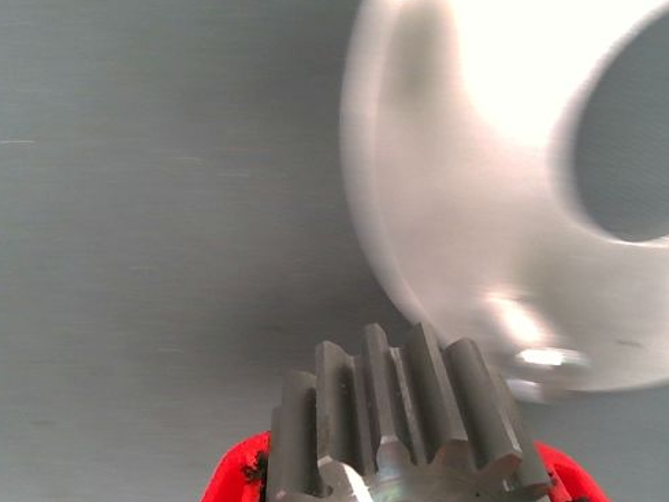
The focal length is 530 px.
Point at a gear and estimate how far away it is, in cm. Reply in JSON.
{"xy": [408, 484], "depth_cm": 7.0}
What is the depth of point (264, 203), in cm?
12.0
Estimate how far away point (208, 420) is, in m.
0.150
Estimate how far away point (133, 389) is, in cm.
14.3
